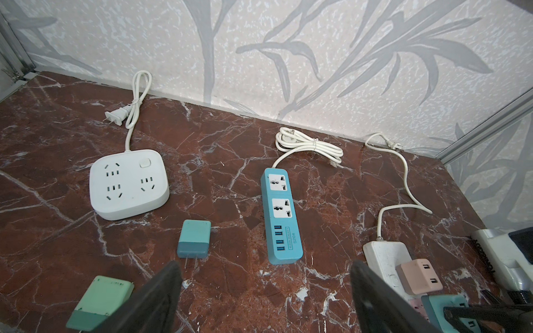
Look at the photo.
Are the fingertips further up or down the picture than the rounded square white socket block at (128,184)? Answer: down
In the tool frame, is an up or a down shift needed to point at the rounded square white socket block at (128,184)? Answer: down
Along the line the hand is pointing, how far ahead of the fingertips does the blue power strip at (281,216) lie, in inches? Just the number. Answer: 7.5
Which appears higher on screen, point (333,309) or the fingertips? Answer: the fingertips
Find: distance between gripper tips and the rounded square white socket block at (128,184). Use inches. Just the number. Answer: 11.0
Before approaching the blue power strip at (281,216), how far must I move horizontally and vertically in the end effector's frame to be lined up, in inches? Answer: right: 1.2 and down: 5.1
